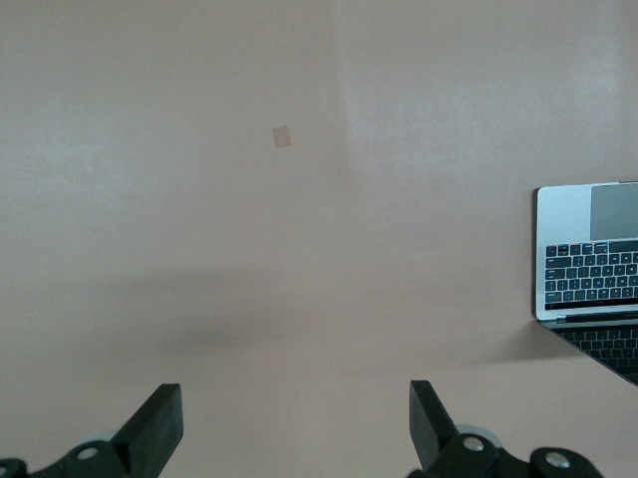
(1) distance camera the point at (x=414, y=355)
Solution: Roughly 62 cm from the viewpoint.
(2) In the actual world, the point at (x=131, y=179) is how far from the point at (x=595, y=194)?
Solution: 70 cm or so.
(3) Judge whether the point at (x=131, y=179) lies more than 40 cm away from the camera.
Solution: yep
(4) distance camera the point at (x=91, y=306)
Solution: Its depth is about 60 cm.
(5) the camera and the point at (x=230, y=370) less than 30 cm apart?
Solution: nope
